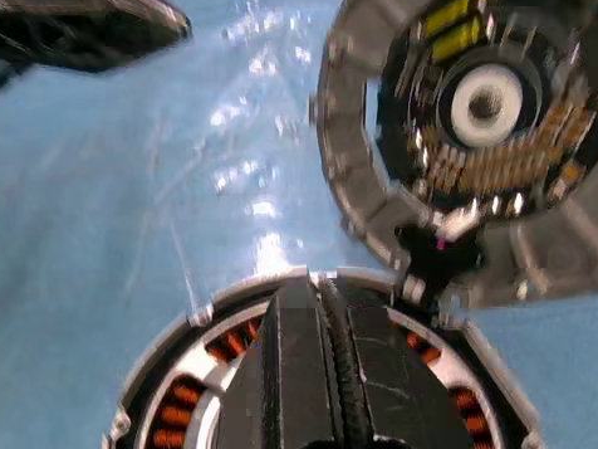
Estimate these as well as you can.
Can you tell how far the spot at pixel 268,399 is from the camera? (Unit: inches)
2.6 inches
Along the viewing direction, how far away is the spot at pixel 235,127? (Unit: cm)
26.0 centimetres
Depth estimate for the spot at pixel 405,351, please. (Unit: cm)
7.3 centimetres
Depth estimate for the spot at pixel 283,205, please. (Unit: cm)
21.1 centimetres
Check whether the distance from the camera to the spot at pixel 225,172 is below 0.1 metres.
nope
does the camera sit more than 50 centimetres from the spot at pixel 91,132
nope
